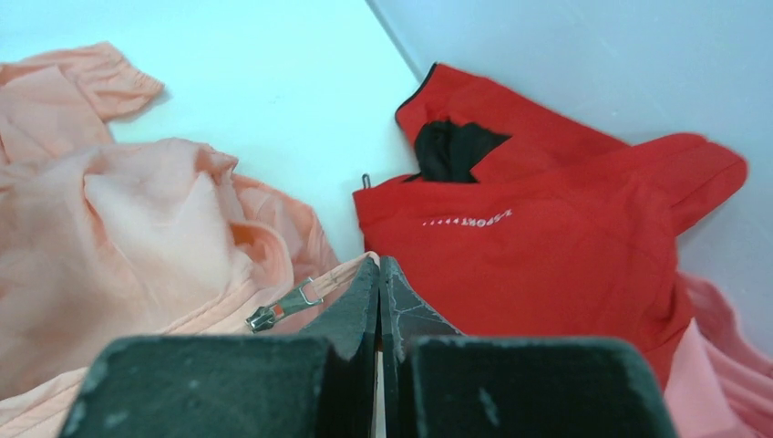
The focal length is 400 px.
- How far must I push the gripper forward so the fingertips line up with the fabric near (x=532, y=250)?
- approx. 13.3 centimetres
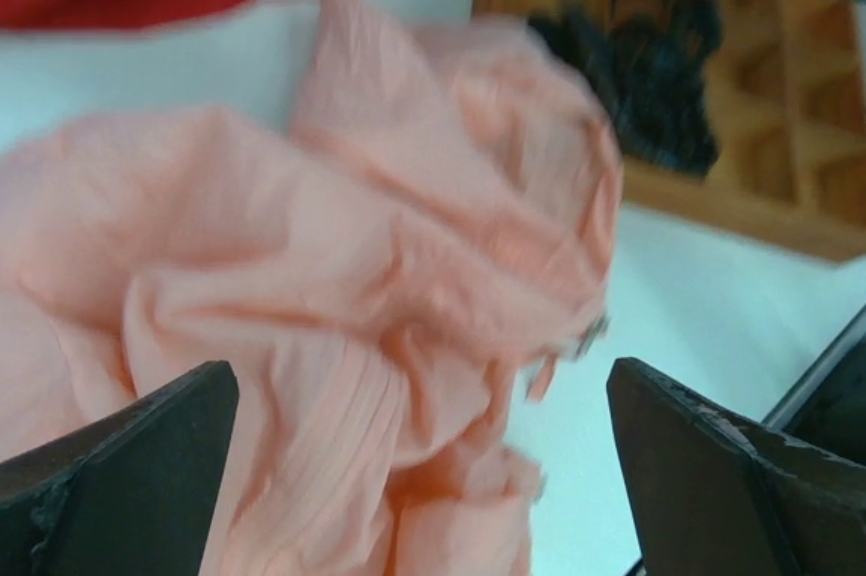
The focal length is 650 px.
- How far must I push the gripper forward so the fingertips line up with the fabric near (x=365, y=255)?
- approx. 14.1 centimetres
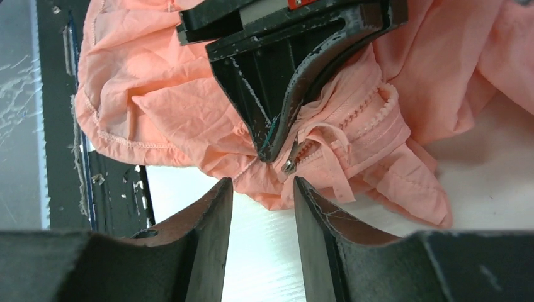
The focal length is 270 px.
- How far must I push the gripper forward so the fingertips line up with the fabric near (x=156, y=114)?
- approx. 7.5 centimetres
